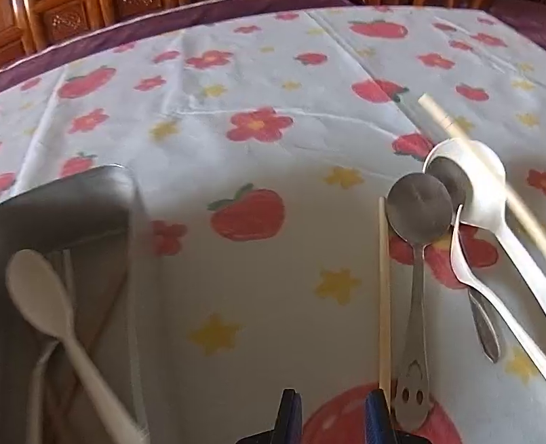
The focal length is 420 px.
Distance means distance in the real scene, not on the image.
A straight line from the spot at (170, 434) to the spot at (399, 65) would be 420 mm long.
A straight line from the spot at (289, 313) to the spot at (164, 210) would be 123 mm long.
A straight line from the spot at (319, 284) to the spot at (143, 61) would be 408 mm long.
